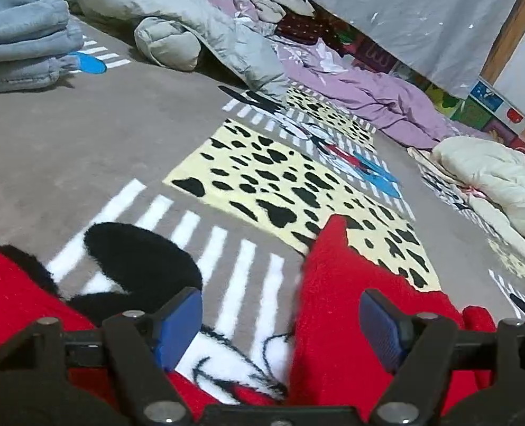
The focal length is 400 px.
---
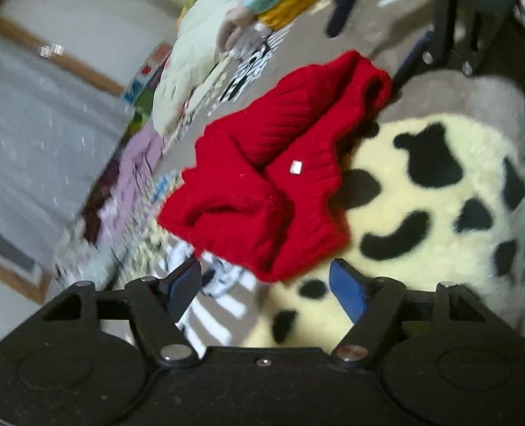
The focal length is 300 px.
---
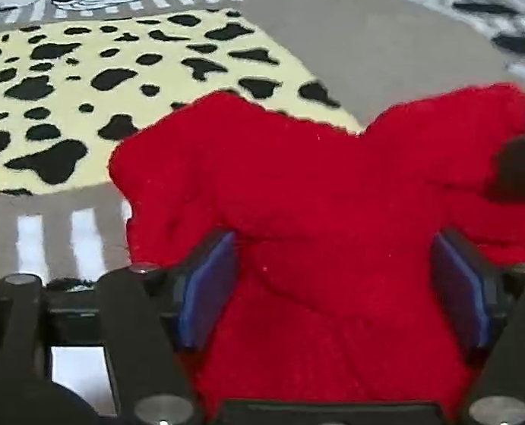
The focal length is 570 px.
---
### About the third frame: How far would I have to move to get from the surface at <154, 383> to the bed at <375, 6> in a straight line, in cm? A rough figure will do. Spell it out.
Forty-eight centimetres.

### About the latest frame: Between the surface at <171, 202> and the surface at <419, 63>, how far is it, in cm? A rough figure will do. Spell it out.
Twenty-seven centimetres.

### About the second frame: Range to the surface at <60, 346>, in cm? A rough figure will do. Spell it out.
Five centimetres.

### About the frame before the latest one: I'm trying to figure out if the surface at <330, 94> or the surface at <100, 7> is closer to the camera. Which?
The surface at <330, 94>.

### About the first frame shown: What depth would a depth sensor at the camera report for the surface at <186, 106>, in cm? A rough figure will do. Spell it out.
Forty-nine centimetres.

